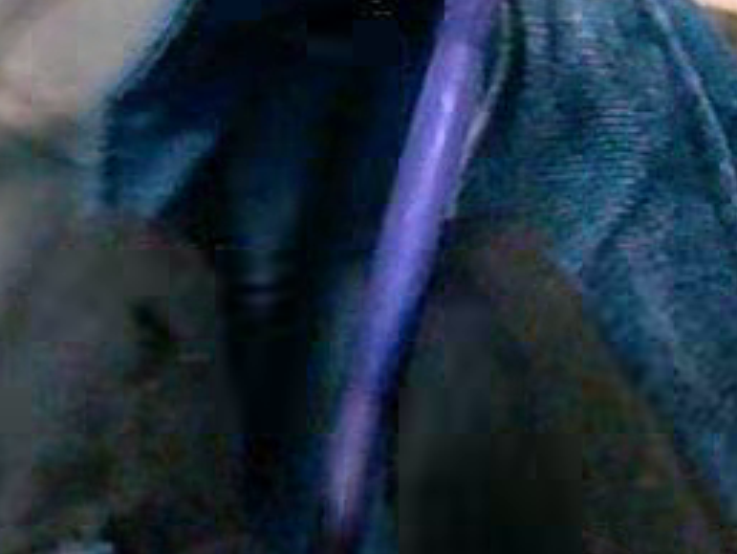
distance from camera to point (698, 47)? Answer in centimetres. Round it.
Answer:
11 centimetres
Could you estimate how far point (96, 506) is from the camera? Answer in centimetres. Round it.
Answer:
6 centimetres
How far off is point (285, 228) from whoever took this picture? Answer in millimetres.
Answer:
107 millimetres
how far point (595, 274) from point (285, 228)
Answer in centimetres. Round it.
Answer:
3 centimetres
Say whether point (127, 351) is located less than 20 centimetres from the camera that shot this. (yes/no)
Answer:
yes
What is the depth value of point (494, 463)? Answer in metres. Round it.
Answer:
0.07 metres
